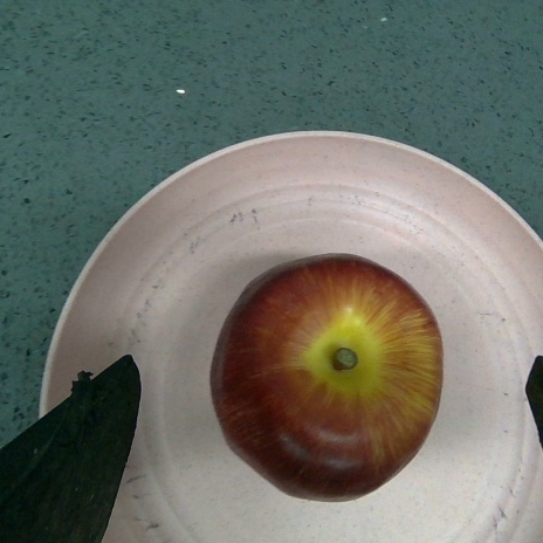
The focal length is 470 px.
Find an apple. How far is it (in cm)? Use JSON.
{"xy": [327, 365], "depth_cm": 13.4}
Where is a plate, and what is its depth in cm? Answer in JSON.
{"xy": [267, 201], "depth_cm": 21.1}
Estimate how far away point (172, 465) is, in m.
0.186
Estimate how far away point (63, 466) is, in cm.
7.1
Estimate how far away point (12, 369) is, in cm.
19.2
